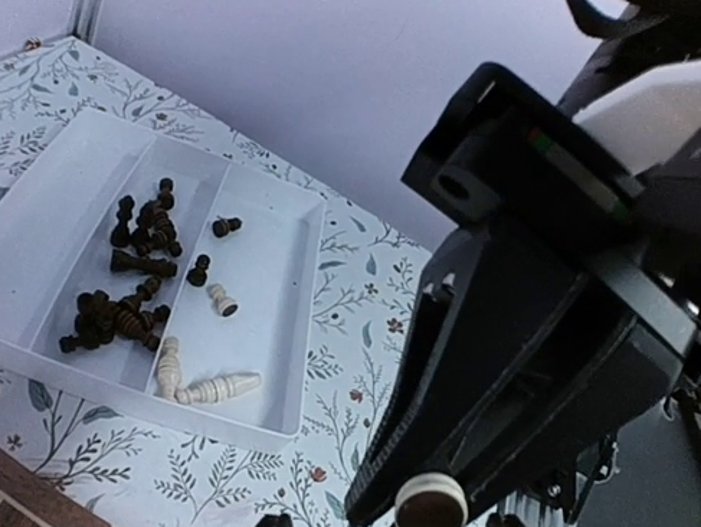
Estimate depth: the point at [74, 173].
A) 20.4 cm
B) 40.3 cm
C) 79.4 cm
B
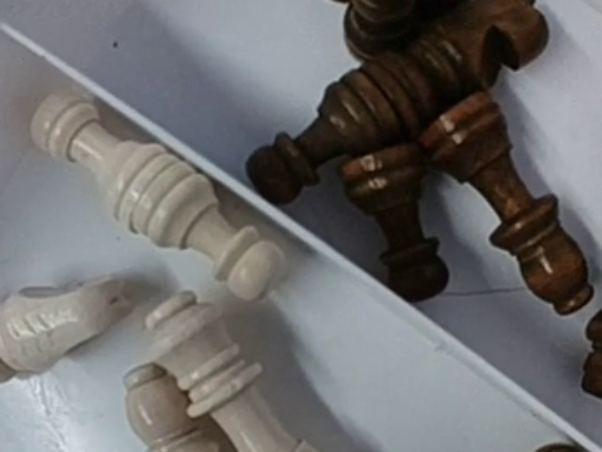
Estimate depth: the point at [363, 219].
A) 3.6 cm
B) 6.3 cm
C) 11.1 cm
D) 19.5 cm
C
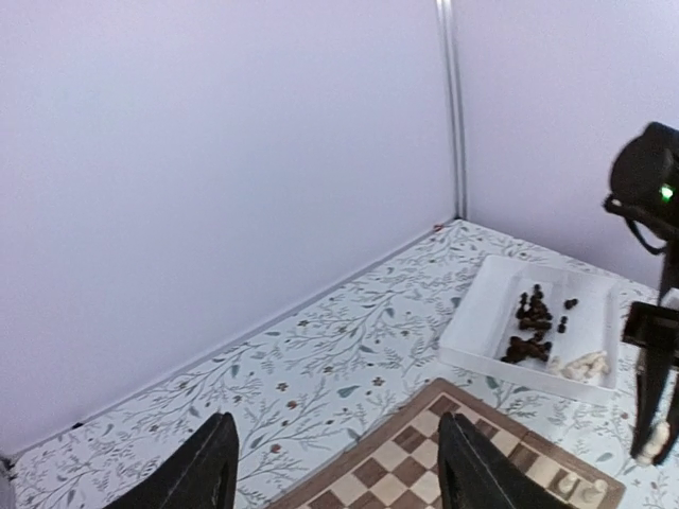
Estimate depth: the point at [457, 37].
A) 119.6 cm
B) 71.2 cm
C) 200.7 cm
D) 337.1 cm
B
